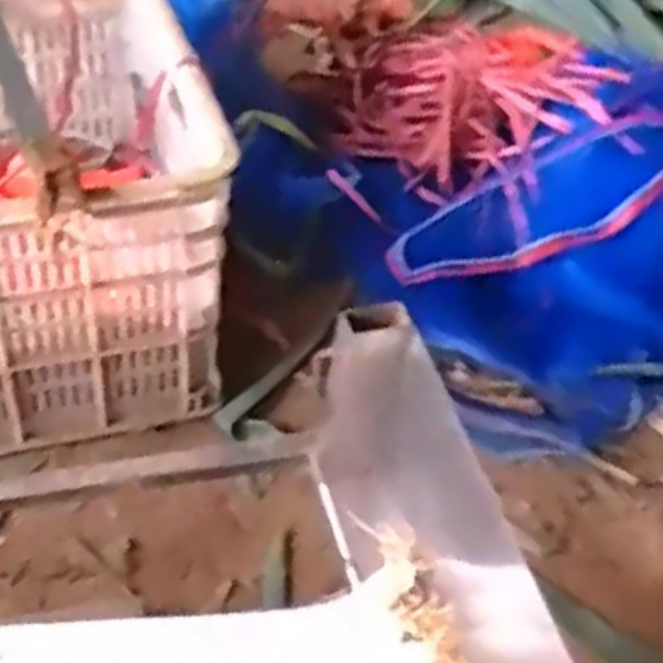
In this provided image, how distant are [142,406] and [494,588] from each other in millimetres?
446

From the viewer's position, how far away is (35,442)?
98.0 centimetres

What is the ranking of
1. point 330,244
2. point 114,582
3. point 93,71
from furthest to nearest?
point 330,244 → point 93,71 → point 114,582

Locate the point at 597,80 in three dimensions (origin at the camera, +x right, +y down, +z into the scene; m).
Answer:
(0.295, -0.281, 1.230)

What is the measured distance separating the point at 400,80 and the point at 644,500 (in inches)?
25.72

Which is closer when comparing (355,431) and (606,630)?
(355,431)

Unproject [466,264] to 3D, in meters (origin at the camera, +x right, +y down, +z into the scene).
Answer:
(0.142, -0.071, 1.145)

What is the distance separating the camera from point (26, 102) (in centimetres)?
107.8

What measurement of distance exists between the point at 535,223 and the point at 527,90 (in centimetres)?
18.7

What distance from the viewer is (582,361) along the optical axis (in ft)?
3.873

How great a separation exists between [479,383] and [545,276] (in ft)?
0.489

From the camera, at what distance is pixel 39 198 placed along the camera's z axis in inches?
29.66

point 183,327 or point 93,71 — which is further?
point 93,71

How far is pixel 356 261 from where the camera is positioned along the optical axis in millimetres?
1213

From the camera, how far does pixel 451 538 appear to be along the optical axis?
68.2cm

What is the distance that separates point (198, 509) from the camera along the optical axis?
981 millimetres

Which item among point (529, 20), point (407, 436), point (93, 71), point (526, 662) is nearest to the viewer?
point (526, 662)

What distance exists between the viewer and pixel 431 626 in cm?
66.0

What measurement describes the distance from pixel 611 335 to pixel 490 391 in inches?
6.61

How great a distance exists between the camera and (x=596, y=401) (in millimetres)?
1090

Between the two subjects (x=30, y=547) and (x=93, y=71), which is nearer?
(x=30, y=547)

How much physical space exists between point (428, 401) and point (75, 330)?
14.61 inches

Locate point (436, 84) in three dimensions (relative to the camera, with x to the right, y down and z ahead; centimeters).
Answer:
(13.1, -31.4, 137.1)
